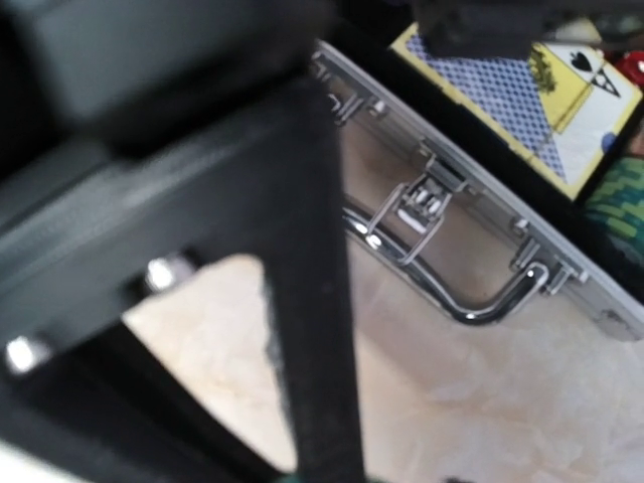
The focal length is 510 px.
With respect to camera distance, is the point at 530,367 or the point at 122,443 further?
the point at 530,367

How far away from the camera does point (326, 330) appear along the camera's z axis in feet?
0.198

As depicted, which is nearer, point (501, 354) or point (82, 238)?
point (82, 238)

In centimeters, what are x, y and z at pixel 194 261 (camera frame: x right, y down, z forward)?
(-1.3, 0.2, 5.4)

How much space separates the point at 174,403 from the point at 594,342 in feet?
0.581

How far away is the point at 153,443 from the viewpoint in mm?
74

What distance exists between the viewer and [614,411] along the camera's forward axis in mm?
189

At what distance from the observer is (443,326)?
7.57 inches

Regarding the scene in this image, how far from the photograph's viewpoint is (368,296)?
0.632ft

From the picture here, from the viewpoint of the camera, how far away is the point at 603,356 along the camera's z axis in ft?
0.634

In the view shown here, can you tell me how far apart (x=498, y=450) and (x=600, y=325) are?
6.6 centimetres

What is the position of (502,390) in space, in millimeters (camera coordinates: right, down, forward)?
(72, 58, 189)

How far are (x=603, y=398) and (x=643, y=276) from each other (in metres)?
0.058

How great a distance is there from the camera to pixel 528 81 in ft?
0.611

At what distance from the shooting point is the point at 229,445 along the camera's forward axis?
8.6 centimetres

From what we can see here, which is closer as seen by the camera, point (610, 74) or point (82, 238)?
point (82, 238)

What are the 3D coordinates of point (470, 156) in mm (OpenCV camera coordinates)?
(53, -29, 171)

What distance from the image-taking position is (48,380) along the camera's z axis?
65 millimetres

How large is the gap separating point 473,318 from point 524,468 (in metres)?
0.066

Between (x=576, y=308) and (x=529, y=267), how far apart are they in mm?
45
